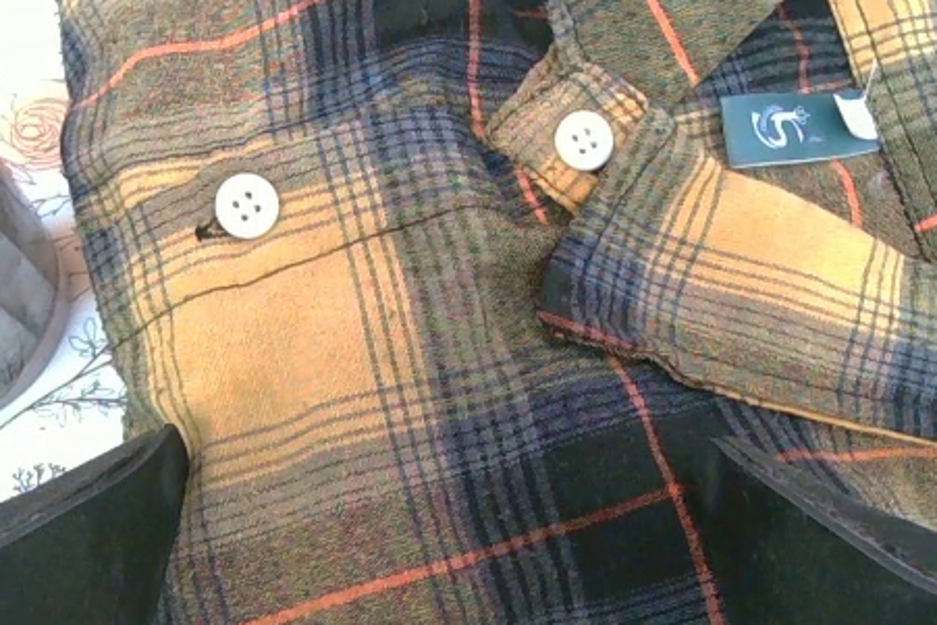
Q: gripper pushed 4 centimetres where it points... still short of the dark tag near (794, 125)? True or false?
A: True.
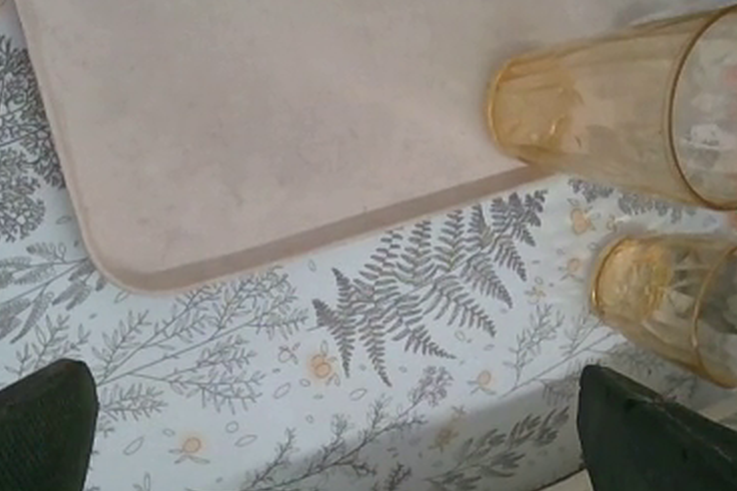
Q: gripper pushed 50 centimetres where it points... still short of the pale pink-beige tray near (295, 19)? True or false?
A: False.
